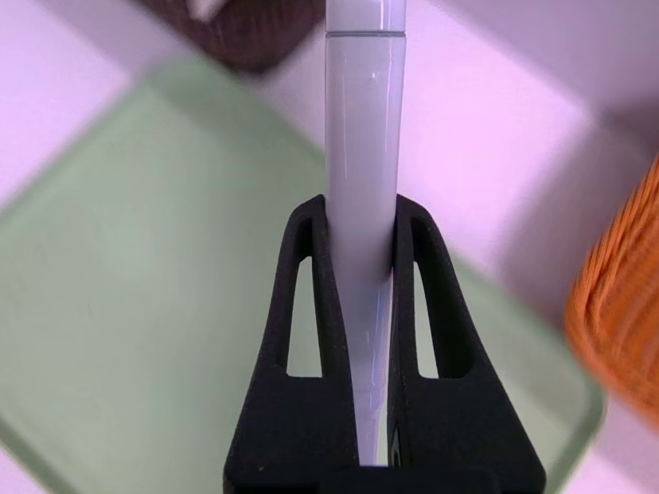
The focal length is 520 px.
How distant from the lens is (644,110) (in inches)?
14.69

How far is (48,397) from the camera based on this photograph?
1.010 ft

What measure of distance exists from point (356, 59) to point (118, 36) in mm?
361

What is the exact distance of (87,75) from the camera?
365mm

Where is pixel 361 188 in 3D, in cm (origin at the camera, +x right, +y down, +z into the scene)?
(0.5, -1.0, 8.8)

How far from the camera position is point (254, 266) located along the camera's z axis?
34.0 cm

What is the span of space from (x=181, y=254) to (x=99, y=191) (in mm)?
73

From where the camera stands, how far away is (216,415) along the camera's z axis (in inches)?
12.37

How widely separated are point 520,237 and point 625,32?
0.15m

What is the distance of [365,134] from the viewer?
8.4cm

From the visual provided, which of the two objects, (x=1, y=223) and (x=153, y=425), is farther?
(x=1, y=223)

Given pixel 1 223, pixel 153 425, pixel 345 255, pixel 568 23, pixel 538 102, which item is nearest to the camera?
pixel 345 255

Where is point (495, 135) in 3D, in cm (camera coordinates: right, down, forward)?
(12.2, -8.3, 38.5)

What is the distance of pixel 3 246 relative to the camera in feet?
1.08

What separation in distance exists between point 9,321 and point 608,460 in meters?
0.39

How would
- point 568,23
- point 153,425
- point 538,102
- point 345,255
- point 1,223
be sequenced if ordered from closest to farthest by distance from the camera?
point 345,255
point 153,425
point 1,223
point 568,23
point 538,102

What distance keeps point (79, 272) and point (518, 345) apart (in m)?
0.29

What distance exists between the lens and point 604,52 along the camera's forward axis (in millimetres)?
358

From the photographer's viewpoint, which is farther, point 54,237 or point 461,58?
point 461,58

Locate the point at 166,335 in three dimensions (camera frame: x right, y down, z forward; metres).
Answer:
(-0.103, 0.056, 0.324)

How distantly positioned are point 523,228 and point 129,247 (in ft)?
0.89

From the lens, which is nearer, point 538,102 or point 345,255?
point 345,255

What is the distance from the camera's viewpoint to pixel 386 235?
9.2cm
